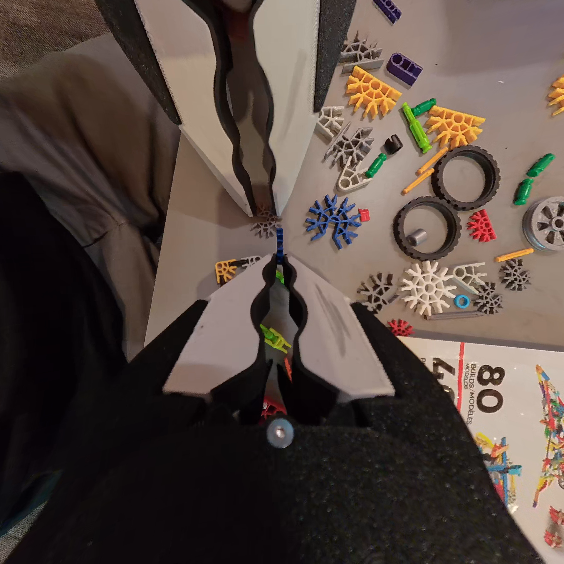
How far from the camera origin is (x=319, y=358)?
0.073 meters

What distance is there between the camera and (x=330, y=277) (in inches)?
6.66

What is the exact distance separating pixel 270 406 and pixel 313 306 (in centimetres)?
10.6

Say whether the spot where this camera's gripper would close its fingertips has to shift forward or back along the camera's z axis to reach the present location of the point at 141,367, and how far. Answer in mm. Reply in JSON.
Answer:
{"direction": "back", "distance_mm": 83}

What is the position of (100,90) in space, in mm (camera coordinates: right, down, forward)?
(-200, -211, 261)

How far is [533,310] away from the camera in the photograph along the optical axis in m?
0.171

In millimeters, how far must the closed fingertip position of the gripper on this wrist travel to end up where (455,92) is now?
175

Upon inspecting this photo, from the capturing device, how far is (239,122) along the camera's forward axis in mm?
168

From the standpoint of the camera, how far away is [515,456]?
0.162m

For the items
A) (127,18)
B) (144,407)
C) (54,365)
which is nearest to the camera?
(144,407)

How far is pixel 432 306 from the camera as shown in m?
0.169

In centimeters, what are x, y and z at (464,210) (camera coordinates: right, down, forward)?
(12.9, -5.1, 16.7)

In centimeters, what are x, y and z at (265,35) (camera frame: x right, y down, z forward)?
(-0.6, -9.3, 9.0)

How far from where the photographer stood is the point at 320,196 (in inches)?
6.66

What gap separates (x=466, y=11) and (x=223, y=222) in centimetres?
23.1

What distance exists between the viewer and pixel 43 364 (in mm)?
178

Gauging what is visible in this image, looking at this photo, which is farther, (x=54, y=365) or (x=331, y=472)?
(x=54, y=365)

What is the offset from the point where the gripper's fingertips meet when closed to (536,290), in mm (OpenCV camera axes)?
(183, 21, 18)

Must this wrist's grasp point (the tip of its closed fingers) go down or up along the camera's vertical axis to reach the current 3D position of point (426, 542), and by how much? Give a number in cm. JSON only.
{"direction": "down", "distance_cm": 5.7}

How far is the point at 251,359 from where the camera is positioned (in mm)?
72

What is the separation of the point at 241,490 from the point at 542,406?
22.5cm

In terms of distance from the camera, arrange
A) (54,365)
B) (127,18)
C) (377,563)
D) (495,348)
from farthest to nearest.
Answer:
(54,365) > (495,348) > (127,18) > (377,563)

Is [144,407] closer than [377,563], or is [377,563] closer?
[377,563]

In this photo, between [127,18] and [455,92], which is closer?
[127,18]

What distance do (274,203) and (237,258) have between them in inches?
1.82

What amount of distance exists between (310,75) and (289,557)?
14.3 centimetres

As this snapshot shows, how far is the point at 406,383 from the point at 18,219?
0.299m
